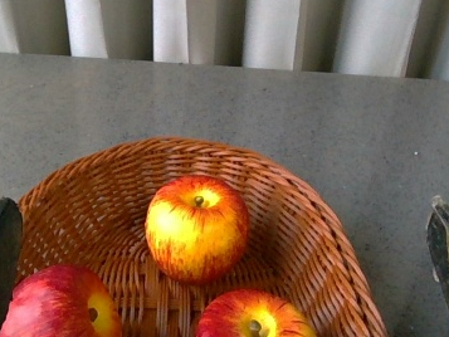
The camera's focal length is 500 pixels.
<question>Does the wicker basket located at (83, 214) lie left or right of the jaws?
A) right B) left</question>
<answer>B</answer>
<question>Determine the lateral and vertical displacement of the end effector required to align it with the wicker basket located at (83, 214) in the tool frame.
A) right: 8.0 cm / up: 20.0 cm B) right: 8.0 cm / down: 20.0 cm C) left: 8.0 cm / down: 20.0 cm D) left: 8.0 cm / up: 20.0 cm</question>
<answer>C</answer>
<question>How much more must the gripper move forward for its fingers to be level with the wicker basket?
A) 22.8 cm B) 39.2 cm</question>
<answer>A</answer>
